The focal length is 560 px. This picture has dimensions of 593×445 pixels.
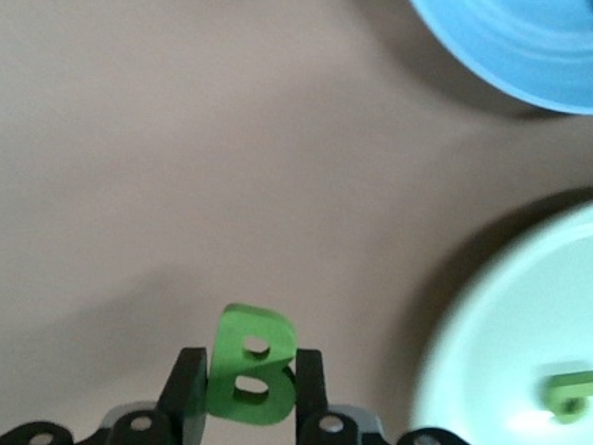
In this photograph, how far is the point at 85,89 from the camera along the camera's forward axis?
19.5 cm

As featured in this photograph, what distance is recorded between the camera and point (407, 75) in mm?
218

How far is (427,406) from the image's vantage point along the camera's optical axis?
0.855ft

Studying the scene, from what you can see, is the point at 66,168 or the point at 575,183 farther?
the point at 575,183

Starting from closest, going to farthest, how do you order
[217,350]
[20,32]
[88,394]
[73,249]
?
[217,350] < [20,32] < [73,249] < [88,394]

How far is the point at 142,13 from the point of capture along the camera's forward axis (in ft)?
0.63

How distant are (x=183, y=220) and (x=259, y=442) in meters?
0.11

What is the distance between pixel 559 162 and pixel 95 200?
0.644ft

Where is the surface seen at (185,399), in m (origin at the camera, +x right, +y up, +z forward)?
(-0.026, -0.042, 0.133)

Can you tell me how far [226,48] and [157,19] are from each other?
2.6cm

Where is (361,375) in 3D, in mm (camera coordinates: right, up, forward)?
(29, -70, 260)

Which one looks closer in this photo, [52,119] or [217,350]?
[217,350]

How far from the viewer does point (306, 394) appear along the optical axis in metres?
0.14

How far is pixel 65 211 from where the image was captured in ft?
0.68

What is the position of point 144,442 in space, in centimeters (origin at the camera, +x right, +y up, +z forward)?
(-3.0, -4.3, 11.2)

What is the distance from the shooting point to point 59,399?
0.23m

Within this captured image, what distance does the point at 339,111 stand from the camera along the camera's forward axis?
0.713 feet

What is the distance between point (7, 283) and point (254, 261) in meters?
0.10

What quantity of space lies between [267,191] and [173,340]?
7.5cm

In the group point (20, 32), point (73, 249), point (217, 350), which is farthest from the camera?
point (73, 249)

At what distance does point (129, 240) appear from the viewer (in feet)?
0.71

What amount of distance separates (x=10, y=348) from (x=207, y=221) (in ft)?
0.31

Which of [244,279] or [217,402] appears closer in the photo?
[217,402]
